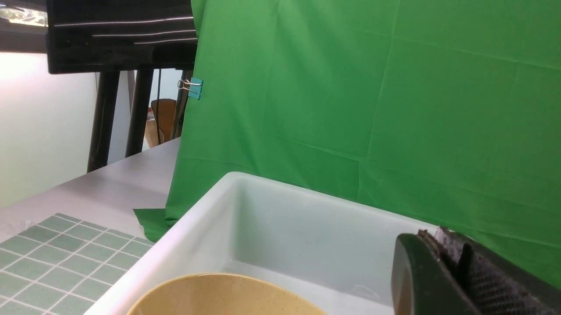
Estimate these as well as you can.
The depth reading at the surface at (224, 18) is 59.2 cm.
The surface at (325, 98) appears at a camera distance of 59.8 cm.
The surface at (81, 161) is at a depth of 206.7 cm.
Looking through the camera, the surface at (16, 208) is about 61.8 cm away.
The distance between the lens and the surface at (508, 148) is 57.6 cm.
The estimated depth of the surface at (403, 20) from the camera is 55.8 cm.
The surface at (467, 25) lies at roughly 54.8 cm from the camera.
